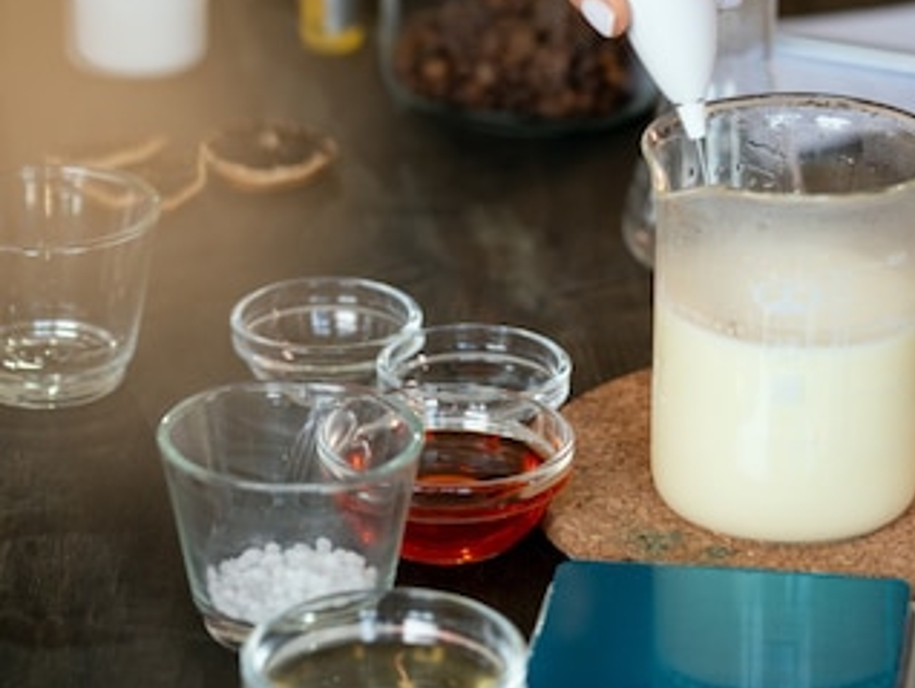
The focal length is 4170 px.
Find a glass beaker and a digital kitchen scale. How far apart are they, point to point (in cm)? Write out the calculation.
Glass beaker: pixel (792, 312), depth ≈ 121.9 cm
Digital kitchen scale: pixel (749, 660), depth ≈ 116.5 cm
Gap across the image ≈ 9.6 cm
Depth gap = 121.9 - 116.5 = 5.4 cm
Total distance = √(gap across the image² + depth gap²) = √(9.6² + 5.4²) = 11.0 cm
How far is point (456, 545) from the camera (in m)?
1.239
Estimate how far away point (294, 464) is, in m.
1.240
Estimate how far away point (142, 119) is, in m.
1.625
